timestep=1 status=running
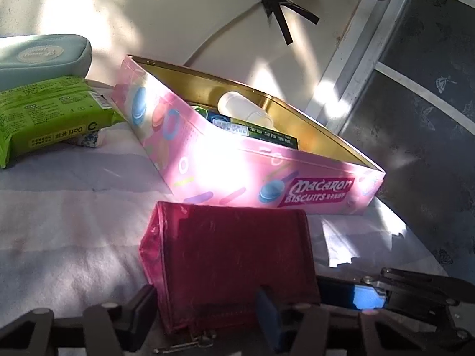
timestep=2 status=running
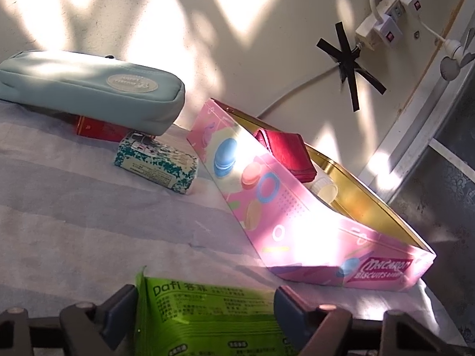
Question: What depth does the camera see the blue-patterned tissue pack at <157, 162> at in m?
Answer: Approx. 0.274 meters

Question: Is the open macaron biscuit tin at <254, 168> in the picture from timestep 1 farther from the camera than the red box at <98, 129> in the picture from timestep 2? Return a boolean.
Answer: False

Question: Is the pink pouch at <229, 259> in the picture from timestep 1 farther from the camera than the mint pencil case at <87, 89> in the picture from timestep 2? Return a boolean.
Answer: False

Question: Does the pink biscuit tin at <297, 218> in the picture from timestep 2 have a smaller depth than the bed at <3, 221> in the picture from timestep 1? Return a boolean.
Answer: False

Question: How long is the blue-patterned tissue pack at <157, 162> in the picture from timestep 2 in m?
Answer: Approx. 0.075 meters

